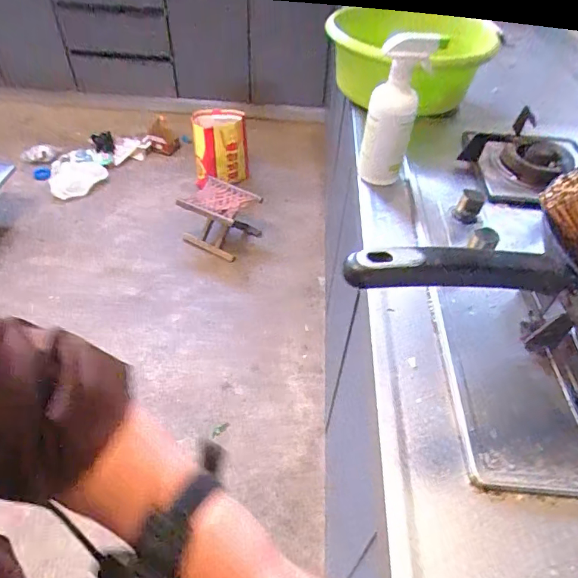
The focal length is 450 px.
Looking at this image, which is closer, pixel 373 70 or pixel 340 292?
pixel 373 70

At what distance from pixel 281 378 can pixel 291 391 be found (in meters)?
0.062

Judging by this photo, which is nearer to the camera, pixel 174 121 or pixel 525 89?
pixel 525 89

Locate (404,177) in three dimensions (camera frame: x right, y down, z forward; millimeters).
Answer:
(194, -187, 747)

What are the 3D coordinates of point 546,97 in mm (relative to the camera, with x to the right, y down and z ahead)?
(603, -449, 1050)

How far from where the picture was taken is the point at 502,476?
0.418 m

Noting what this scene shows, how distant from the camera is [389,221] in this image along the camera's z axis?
0.737 m

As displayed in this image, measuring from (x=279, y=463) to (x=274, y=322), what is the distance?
1.743ft

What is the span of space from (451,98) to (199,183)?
1.405 metres

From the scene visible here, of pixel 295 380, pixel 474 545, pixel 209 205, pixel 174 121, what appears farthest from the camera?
pixel 174 121

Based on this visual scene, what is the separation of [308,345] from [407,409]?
3.565 ft

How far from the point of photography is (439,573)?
36.9 centimetres

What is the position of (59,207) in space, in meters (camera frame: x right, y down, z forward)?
(-1.012, -0.361, 1.972)

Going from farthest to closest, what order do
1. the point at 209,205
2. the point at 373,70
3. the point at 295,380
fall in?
the point at 209,205 → the point at 295,380 → the point at 373,70

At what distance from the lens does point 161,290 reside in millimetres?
1713

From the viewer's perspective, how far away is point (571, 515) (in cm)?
39.9

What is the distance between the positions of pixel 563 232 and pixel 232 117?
6.105 feet

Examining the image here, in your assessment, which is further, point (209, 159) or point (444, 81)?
point (209, 159)

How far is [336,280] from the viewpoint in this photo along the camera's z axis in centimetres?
150.4

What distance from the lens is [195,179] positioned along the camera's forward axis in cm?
204.1

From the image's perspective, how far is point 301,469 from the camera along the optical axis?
127.5cm

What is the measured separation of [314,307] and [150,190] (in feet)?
3.054

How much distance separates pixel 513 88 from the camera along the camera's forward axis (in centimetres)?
104.0
